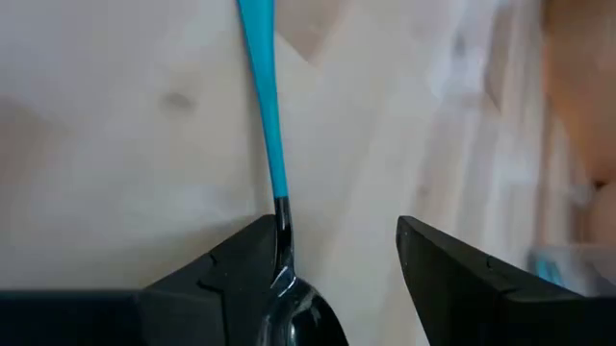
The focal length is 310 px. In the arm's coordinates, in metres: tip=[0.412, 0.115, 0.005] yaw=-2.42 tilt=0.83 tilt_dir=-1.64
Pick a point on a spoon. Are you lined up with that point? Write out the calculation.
Spoon: pixel (300, 323)
Going straight down, the gripper lands at: (305, 228)
Error right in the image ≈ -0.004 m
Error up in the image ≈ -0.035 m
Image right, in the arm's axes = (cos(yaw), sin(yaw)) = (cos(-2.42), sin(-2.42)) = (-0.751, -0.661)
Image up, in the arm's axes = (-sin(yaw), cos(yaw)) = (0.661, -0.751)
Move = error right × image right + error up × image up = -0.004 × (-0.751, -0.661) + (-0.035) × (0.661, -0.751) = (-0.020, 0.029) m
Target = tip + move = (0.412, 0.115) + (-0.020, 0.029) = (0.392, 0.144) m
Distance to move = √((-0.020)² + 0.029²) = 0.035 m
Lined up (within 0.02 m)? 0.035 ≥ 0.02, so no
